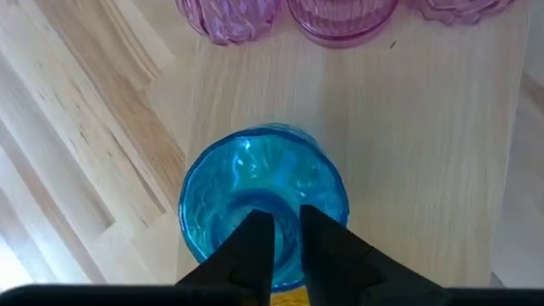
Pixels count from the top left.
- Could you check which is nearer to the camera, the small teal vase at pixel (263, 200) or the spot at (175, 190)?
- the small teal vase at pixel (263, 200)
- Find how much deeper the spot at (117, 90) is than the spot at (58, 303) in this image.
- approx. 26.2 centimeters
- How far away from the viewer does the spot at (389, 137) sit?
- approx. 20.7 centimeters
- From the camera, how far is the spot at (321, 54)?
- approx. 21.6 centimeters
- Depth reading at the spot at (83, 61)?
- approx. 30.1 centimeters
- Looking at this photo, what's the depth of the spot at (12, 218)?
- approx. 31.8 centimeters
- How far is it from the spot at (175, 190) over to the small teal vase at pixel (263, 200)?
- approx. 18.2 centimeters
